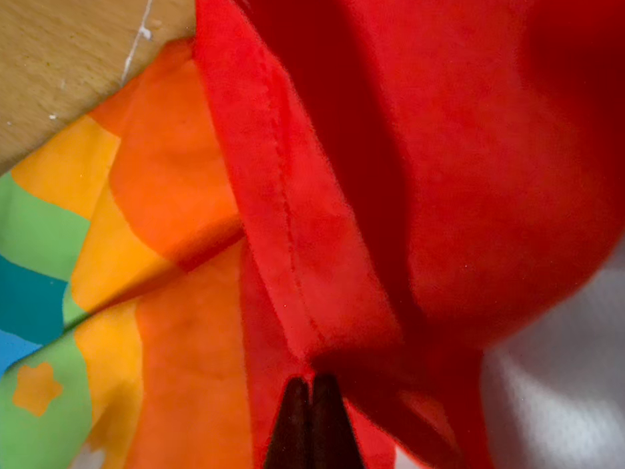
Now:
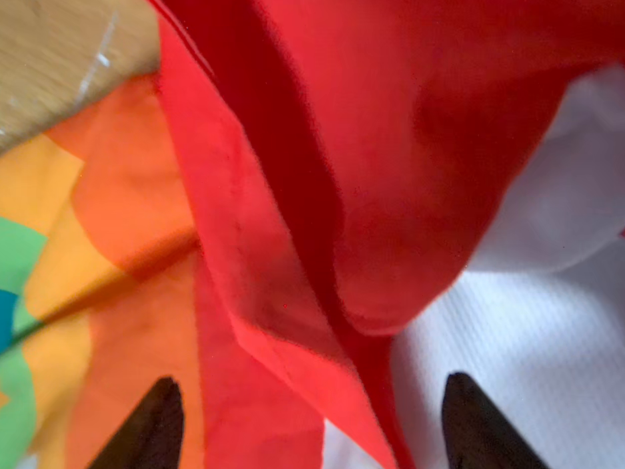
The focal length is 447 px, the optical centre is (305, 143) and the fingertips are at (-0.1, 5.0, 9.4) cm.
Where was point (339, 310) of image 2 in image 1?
[416, 315]
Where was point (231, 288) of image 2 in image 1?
[280, 283]
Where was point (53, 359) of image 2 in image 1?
[104, 351]
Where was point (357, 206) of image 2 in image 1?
[436, 180]
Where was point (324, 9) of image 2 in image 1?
out of view
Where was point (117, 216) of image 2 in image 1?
[156, 198]
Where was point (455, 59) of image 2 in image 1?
out of view
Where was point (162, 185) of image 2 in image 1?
[203, 163]
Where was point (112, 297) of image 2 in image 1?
[157, 288]
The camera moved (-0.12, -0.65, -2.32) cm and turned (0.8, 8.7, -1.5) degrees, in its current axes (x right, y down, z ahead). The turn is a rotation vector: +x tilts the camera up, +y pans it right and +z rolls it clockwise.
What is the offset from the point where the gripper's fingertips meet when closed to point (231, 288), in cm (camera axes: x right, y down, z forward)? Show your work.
Same point in image 1: (280, 283)
Lens distortion: small
With the camera's turn undone = (280, 283) rotated by (-0.8, -8.7, 1.5) degrees = (207, 291)
Disparity in x = 207 - 231 = -24 px
Pixels from centre = 207 - 305 = -98 px
Depth = (focal length × move right - pixels from centre × move ahead) / disparity = (447 × (-0.12) - (-98) × (-2.32)) / (-24) = (-53.64 - 227.36) / (-24) = -281 / (-24) = 11.7 cm
Right of the camera ≈ -2.0 cm
Down from the camera ≈ 3.5 cm
From the fingertips = (right, down, depth) - fingertips = (-2.0, 3.5, 11.7) - (-0.1, 5.0, 9.4) = (-1.9, -1.5, 2.3) cm
Between the fingers? no
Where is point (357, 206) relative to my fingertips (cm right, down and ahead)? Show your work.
Same point in image 1: (436, 180)
Lens distortion: small, but non-square pixels can throw off triangulation
Estimated depth ≈ 10.2 cm
Right of the camera = (x - centre x) × depth / focal length = (357 - 305) × 10.2 / 447 = 1.2 cm
Down from the camera = (y - centre y) × depth / focal length = (206 - 143) × 10.2 / 447 = 1.4 cm
From the fingertips = (right, down, depth) - fingertips = (1.2, 1.4, 10.2) - (-0.1, 5.0, 9.4) = (1.3, -3.6, 0.8) cm
Between the fingers? no
